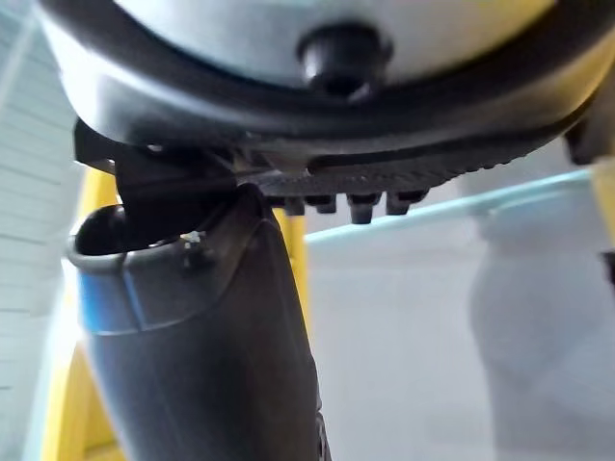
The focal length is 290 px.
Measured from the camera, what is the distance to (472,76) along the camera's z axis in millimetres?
54

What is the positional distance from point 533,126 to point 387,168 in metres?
0.03

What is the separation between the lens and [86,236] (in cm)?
6.3

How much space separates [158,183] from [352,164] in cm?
4.4

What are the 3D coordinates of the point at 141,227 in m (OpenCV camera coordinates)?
(-0.037, -0.001, 0.065)

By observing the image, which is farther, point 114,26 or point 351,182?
point 351,182

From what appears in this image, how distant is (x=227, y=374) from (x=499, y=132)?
0.08 m

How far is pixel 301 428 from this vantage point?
0.08 meters

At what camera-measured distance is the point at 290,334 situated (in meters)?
0.07

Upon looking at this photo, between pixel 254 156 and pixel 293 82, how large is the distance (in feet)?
0.06

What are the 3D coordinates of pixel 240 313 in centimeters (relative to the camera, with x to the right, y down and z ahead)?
(-1.4, 1.7, 6.1)

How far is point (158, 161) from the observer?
0.06 m

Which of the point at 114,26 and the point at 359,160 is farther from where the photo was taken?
the point at 359,160

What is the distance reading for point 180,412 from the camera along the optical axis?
61 mm

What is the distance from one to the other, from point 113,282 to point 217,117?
0.04 metres

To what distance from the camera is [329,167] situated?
0.07 metres

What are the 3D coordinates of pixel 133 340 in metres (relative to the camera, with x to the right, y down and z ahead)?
(-0.034, 0.022, 0.058)

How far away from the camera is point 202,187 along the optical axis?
0.209 feet

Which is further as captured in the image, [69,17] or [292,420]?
[292,420]

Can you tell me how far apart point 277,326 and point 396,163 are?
4.9 cm

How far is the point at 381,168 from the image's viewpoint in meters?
0.07
